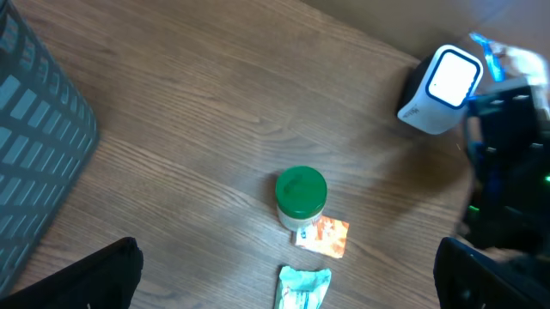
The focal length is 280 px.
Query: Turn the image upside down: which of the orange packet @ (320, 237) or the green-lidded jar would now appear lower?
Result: the green-lidded jar
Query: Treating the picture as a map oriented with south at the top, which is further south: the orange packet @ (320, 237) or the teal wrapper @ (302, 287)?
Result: the orange packet
